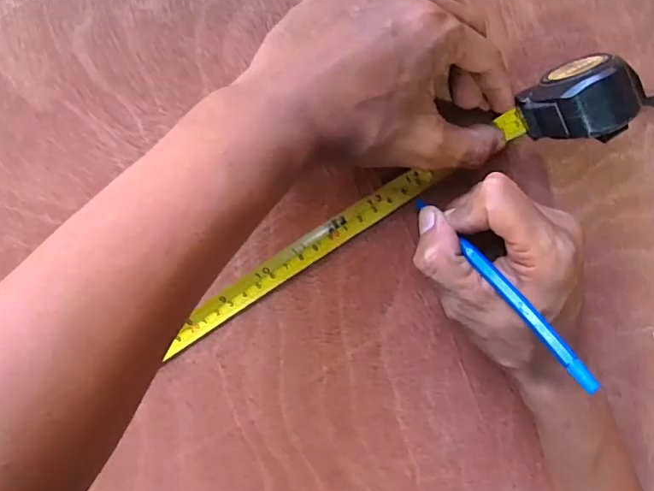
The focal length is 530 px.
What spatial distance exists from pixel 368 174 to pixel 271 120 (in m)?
0.087

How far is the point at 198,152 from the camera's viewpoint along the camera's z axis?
200 mm

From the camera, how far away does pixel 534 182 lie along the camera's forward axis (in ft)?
0.982

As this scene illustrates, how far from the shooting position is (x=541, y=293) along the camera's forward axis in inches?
9.40

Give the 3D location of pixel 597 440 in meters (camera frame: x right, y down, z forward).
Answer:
(0.166, 0.106, 0.269)

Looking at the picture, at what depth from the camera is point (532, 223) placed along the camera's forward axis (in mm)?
232

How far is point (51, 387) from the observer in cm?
13.4

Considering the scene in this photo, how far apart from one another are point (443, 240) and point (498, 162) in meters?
0.069

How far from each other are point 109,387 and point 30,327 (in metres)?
0.033

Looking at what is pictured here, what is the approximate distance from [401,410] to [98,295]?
9.20 inches

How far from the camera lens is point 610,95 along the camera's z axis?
8.99 inches

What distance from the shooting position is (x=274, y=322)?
307 millimetres

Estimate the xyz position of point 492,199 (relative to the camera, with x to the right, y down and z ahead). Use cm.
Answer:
(7.6, -2.3, 23.5)

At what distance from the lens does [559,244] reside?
231mm

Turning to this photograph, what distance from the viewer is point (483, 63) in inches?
9.43

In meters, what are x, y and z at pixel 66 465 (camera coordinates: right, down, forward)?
(-0.083, 0.069, 0.143)
